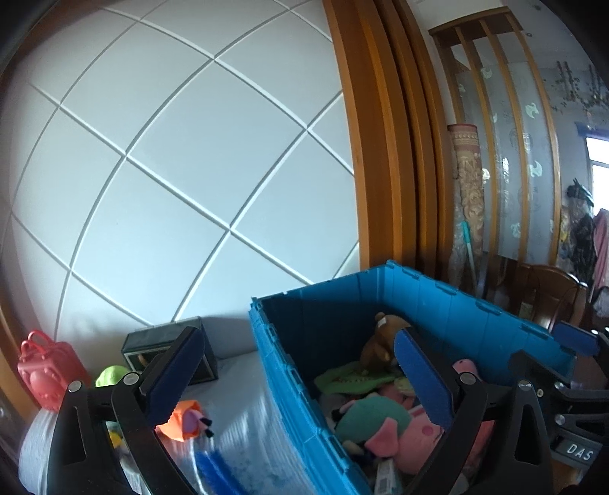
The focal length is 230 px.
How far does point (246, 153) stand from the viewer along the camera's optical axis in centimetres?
66.3

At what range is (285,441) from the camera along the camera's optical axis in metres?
0.436

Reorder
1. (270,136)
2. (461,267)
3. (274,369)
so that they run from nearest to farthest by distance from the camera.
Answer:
(274,369) < (270,136) < (461,267)

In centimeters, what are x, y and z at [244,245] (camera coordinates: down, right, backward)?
(-4.8, -17.8, -73.1)

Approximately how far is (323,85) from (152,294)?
3.087 ft

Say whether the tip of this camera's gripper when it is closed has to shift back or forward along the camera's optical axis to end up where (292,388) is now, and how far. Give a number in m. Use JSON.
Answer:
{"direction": "forward", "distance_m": 0.135}

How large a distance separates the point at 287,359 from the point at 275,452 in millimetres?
316

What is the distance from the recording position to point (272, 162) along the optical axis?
2.298 feet

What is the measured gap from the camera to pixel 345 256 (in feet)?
2.903

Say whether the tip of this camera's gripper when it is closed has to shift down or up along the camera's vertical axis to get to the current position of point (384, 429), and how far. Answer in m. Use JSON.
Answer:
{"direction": "down", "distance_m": 0.191}

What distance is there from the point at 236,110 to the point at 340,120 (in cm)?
37.3

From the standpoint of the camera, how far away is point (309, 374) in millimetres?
618

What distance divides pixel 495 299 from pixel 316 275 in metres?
1.289

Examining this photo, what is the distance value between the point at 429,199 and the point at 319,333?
0.659 meters

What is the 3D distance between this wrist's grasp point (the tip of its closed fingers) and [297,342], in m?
0.490

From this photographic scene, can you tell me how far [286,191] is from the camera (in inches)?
29.18

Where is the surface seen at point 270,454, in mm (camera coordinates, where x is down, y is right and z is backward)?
(445, -69, -399)

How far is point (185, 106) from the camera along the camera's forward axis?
1.791 ft

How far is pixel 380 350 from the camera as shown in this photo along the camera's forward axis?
52.1 cm

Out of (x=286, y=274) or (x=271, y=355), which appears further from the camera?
(x=286, y=274)

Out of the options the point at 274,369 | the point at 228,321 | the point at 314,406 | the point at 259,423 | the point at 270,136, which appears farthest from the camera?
the point at 228,321

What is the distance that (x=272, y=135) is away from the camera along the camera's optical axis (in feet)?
2.219

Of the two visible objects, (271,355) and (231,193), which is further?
(231,193)

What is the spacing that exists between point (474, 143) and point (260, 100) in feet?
3.336

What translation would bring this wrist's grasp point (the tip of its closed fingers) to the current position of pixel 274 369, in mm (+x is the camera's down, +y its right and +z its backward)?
(134, -40, -202)

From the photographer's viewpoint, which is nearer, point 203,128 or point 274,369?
point 274,369

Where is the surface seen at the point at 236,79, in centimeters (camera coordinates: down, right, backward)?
(-58.7, -20.8, -57.6)
